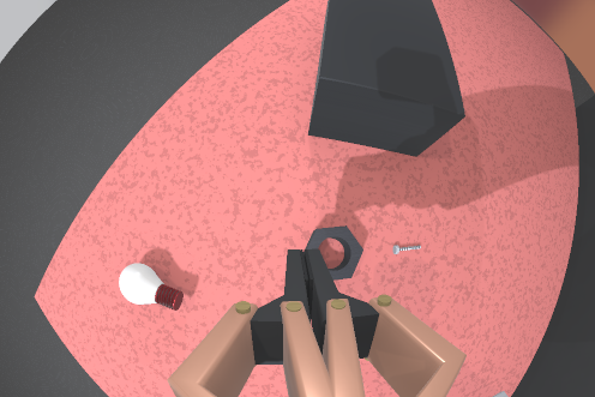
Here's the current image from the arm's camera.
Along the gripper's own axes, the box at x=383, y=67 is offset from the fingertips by 57 millimeters right, 110 millimeters up and 50 millimeters forward.
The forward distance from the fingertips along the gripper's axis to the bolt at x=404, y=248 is 67 millimeters.
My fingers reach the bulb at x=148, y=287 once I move 109 millimeters left, 43 millimeters down and 35 millimeters forward.
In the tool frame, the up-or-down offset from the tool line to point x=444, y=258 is 40 millimeters down.
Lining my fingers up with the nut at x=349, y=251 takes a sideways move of 40 millimeters right.
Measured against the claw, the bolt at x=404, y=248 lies right.
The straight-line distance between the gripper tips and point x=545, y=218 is 336 millimeters.
